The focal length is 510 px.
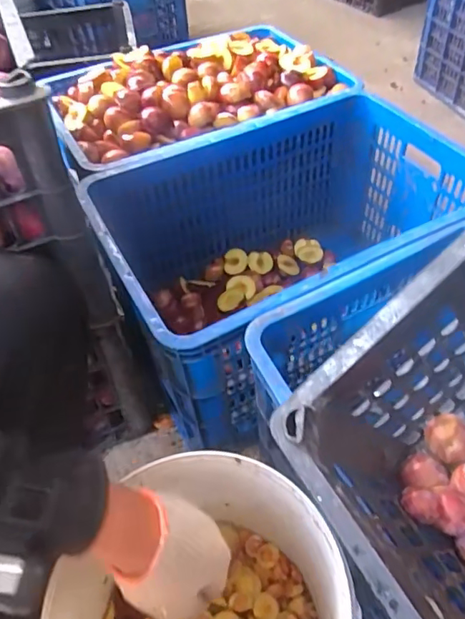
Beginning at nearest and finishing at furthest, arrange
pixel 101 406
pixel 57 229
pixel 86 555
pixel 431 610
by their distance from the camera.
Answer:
pixel 431 610 < pixel 86 555 < pixel 57 229 < pixel 101 406

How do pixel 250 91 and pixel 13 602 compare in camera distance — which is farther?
pixel 250 91

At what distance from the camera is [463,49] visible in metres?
1.274

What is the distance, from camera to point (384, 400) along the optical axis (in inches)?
17.92

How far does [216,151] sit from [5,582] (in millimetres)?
640

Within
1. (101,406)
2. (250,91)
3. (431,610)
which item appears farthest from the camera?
(250,91)

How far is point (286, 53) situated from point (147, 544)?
0.896 metres

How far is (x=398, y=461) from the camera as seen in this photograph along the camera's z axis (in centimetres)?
52.4

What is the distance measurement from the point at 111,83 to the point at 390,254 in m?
0.582

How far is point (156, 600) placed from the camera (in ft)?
1.295

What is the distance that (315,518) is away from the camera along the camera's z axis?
1.587ft

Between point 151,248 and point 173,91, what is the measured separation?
265mm

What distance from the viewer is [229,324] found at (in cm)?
54.6

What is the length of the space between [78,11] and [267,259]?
85.5cm

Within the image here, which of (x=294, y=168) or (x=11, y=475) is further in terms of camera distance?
(x=294, y=168)

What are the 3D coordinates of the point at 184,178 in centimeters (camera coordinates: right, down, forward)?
(-7.5, -20.5, 78.7)

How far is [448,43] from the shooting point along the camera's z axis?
130.6 cm

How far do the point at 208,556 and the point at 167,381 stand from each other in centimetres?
33.9

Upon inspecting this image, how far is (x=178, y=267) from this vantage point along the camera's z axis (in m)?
0.913

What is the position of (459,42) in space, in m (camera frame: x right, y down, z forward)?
(0.588, -0.692, 1.273)

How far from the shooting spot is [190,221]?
0.866 metres

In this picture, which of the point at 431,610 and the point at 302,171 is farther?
the point at 302,171

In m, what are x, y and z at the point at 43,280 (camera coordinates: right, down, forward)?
(-0.159, -0.025, 0.432)
